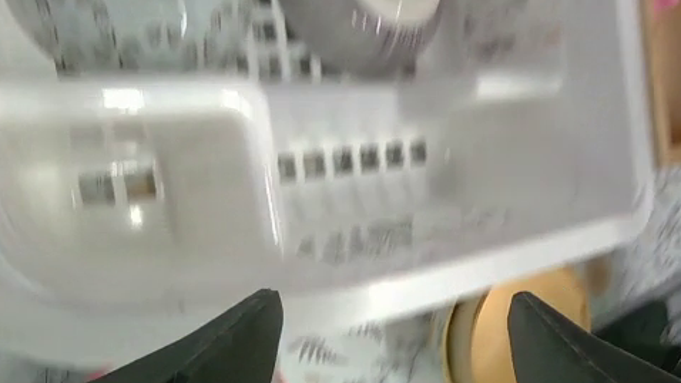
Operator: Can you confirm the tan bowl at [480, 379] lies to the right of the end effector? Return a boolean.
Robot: True
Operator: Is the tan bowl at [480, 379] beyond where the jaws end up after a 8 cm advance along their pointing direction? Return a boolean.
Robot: False
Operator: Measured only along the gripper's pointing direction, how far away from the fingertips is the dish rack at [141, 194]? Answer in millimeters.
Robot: 119 mm.
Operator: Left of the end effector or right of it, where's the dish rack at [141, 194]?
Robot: Left.
